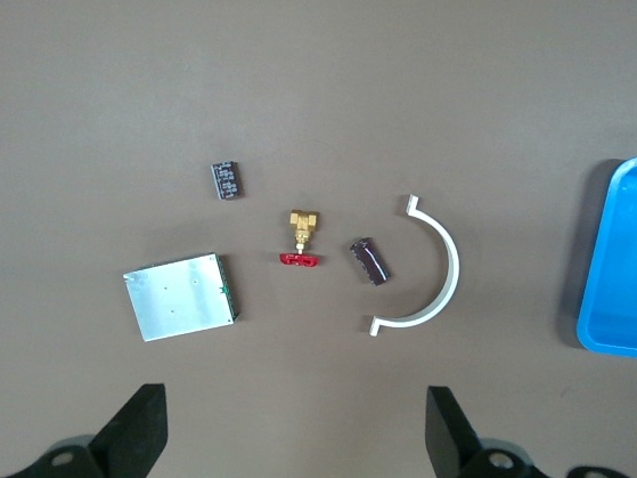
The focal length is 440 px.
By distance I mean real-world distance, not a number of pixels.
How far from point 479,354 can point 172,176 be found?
19.61 inches

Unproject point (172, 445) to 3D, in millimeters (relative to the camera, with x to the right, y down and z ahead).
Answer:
(-223, 315, 670)

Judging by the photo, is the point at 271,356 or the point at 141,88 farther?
the point at 271,356

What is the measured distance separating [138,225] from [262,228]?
0.174 metres

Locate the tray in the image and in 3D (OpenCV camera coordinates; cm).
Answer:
(622, 261), at (41.8, 3.1, 59.5)

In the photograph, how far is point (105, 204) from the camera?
614mm

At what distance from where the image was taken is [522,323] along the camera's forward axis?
0.618 meters

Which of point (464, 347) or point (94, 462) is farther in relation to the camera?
point (464, 347)

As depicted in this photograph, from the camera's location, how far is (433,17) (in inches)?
21.99

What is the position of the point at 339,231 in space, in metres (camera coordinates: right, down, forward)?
(0.028, -0.011, 0.608)

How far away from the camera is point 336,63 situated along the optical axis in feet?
1.877

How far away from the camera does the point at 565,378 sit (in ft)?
2.061

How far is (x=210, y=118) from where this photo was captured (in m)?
0.590

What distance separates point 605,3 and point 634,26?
0.154ft

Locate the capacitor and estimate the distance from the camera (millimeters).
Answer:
(368, 259), 588 millimeters

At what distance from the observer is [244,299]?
62.9 centimetres

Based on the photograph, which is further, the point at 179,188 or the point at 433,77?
the point at 179,188

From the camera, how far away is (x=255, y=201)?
1.988ft

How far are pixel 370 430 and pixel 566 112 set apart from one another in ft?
1.708
